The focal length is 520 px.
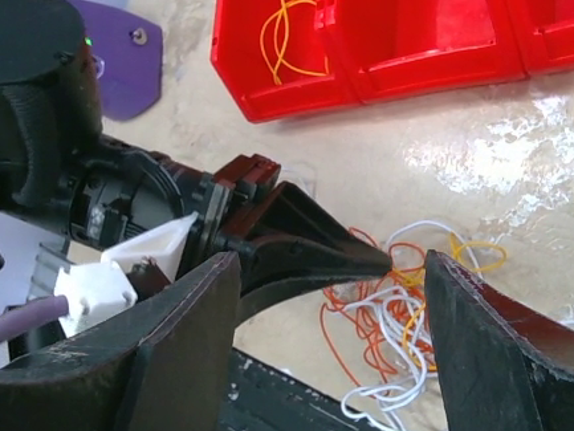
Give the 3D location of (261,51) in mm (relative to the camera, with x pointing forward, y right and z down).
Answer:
(464, -22, -146)

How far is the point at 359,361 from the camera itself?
390 mm

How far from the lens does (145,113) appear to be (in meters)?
0.637

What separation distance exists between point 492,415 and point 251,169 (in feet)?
0.678

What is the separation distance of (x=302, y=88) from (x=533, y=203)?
192 millimetres

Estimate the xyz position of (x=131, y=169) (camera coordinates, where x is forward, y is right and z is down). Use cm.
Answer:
(25.2, -7.2, -2.2)

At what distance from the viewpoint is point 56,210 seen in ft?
0.827

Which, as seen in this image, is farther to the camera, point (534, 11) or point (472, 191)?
point (472, 191)

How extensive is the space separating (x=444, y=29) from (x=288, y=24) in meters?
0.154

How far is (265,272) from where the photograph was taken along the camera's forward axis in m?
0.246

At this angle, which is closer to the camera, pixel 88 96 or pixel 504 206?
pixel 88 96

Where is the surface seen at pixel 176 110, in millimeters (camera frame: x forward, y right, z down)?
(595, -123, -118)

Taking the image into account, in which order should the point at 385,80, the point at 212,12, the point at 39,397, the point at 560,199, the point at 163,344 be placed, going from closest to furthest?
the point at 39,397, the point at 163,344, the point at 560,199, the point at 385,80, the point at 212,12

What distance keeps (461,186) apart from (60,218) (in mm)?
249

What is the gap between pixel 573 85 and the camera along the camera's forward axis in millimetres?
311

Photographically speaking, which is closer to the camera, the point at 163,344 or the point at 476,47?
the point at 163,344

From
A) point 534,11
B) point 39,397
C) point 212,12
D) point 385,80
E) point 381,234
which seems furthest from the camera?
point 212,12

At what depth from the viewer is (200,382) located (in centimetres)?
10.9

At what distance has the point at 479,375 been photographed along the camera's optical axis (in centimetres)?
9.1

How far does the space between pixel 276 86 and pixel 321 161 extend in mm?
72

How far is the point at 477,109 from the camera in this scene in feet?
1.156

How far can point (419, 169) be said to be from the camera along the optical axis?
0.377 meters

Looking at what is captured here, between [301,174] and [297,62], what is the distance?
10.5cm
